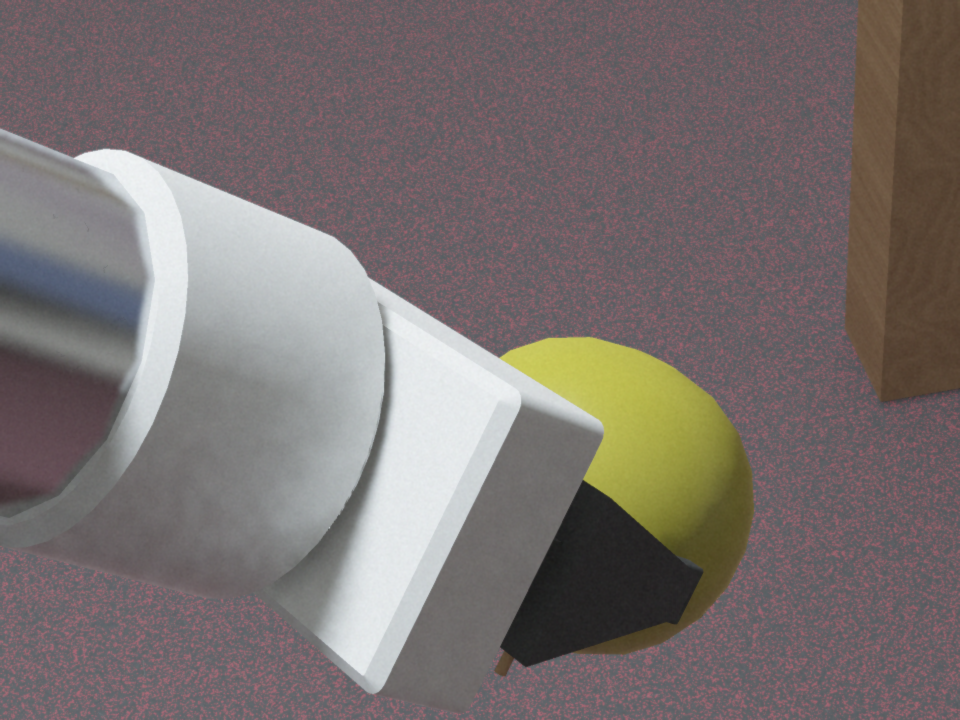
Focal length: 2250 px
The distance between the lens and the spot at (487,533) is 0.36 m.
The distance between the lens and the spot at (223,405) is 0.34 m.
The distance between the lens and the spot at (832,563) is 1.64 m.
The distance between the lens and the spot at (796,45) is 2.17 m.
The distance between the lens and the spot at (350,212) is 2.02 m.
